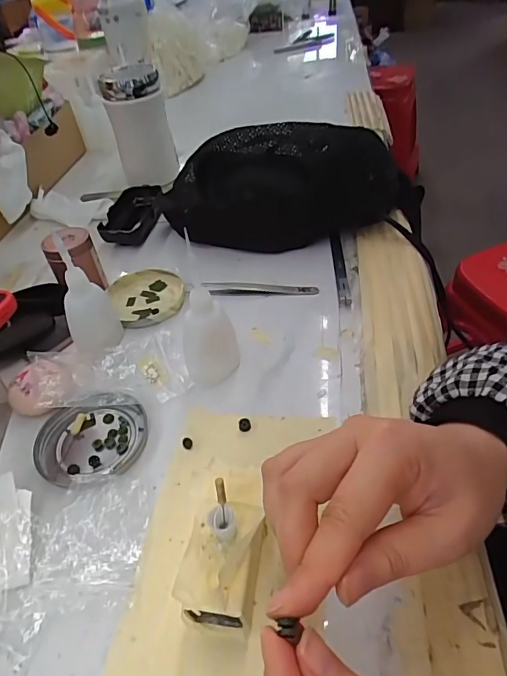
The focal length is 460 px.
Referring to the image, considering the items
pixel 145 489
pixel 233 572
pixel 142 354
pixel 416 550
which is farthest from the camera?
pixel 142 354

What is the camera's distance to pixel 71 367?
37.4 centimetres

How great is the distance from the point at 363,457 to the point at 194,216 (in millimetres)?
330

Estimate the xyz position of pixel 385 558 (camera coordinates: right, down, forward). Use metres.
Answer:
(0.053, 0.088, 0.183)

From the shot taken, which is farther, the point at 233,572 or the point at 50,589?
the point at 50,589

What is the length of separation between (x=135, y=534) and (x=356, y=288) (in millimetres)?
281

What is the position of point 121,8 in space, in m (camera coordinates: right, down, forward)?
(-0.268, -0.667, 0.931)

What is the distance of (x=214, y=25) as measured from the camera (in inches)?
44.61

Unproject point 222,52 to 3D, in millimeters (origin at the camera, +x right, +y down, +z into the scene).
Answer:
(-75, -686, 1108)

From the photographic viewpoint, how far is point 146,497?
0.30 meters

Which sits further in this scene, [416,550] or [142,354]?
[142,354]

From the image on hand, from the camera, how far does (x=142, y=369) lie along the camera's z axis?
382 millimetres

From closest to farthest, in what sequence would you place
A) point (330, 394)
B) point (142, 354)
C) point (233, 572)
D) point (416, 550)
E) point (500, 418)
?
point (416, 550) < point (233, 572) < point (500, 418) < point (330, 394) < point (142, 354)

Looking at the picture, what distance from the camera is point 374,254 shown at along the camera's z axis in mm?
461

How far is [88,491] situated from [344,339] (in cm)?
22.8

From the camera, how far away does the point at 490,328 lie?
941mm

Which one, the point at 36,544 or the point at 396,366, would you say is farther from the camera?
the point at 396,366

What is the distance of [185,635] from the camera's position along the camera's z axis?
24.1 cm

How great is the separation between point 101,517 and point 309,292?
0.27 meters

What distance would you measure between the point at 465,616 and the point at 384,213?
38.4 centimetres

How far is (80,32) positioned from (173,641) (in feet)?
4.24

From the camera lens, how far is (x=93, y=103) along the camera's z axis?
791 mm

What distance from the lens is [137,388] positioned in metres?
0.37
